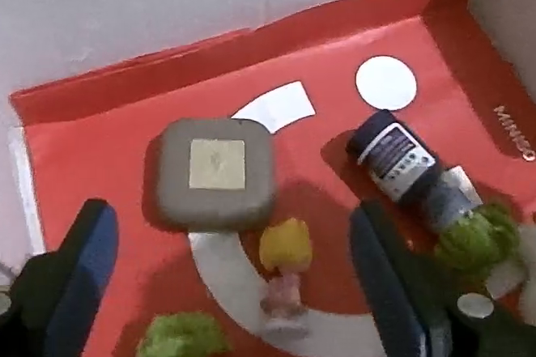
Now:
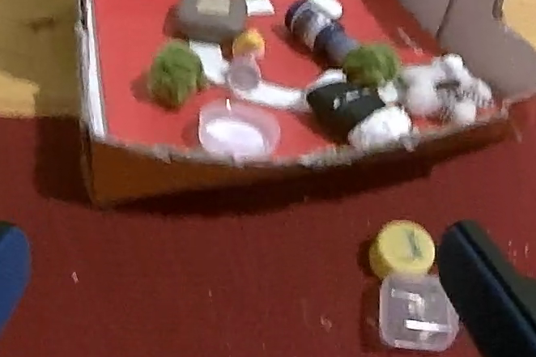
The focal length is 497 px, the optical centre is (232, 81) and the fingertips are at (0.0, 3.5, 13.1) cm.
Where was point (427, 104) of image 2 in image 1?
out of view
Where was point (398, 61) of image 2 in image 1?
[511, 222]
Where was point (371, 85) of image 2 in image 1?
[477, 284]
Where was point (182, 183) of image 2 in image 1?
out of view
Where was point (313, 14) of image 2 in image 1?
[396, 156]
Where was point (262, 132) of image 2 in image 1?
out of view
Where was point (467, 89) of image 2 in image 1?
out of view
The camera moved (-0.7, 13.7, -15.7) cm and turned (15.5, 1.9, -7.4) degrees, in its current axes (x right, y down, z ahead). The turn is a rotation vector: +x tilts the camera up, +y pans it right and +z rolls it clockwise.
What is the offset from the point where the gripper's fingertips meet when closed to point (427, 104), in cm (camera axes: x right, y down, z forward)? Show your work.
Match in image 1: out of view, so can't triangulate
Depth by eye ≈ 28.6 cm
Right of the camera ≈ 11.9 cm
Down from the camera ≈ 1.4 cm
Offset = (right, down, depth) − fingertips = (11.9, 1.4, 28.6) − (0.0, 3.5, 13.1) = (11.9, -2.1, 15.5) cm
Between the fingers? no
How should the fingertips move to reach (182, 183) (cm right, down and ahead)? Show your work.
Match in image 1: out of view, so can't triangulate
Depth by eye ≈ 21.3 cm
Right of the camera = (x − centre x) × depth ÷ focal length = (182 − 232) × 21.3 ÷ 497 = -2.1 cm
Down from the camera = (y − centre y) × depth ÷ focal length = (183 − 81) × 21.3 ÷ 497 = 4.4 cm
Offset = (right, down, depth) − fingertips = (-2.1, 4.4, 21.3) − (0.0, 3.5, 13.1) = (-2.1, 0.9, 8.2) cm
Between the fingers? no
